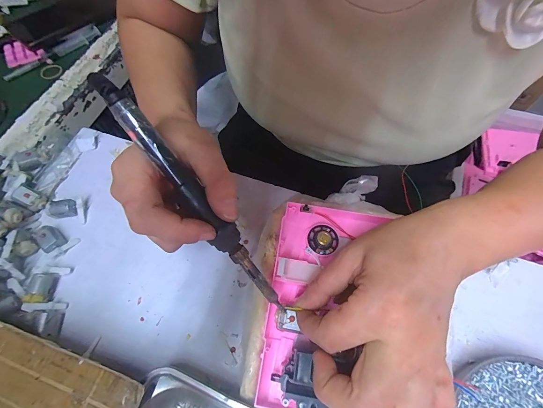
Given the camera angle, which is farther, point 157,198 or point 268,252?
point 268,252

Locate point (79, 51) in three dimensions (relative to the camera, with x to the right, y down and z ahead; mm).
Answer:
(-300, -238, 417)

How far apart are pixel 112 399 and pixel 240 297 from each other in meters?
0.119

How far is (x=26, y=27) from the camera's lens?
0.431 m

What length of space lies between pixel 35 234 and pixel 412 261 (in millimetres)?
342

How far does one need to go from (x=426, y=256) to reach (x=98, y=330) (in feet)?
0.916

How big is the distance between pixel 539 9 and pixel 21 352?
1.268ft

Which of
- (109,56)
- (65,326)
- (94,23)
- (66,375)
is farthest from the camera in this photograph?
(94,23)

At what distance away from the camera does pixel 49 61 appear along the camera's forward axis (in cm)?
40.6

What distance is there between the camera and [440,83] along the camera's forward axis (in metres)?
0.196

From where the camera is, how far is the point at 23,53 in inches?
16.12

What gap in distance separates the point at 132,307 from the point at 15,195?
7.03 inches

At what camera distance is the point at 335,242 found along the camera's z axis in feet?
0.809

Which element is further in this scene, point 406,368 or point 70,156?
point 70,156

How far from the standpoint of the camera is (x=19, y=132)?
33.0 cm

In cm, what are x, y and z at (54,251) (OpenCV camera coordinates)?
(-22.1, 4.8, 27.2)

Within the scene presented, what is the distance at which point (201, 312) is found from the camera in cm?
25.6

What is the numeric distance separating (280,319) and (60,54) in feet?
1.660

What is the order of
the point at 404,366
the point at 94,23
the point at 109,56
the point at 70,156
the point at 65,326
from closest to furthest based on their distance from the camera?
1. the point at 404,366
2. the point at 65,326
3. the point at 70,156
4. the point at 109,56
5. the point at 94,23

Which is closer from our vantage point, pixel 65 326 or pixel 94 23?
pixel 65 326

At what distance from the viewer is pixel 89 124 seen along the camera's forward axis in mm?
392

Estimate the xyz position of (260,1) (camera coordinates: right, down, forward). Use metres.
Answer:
(-0.008, -0.148, 0.195)

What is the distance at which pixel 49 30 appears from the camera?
418 mm
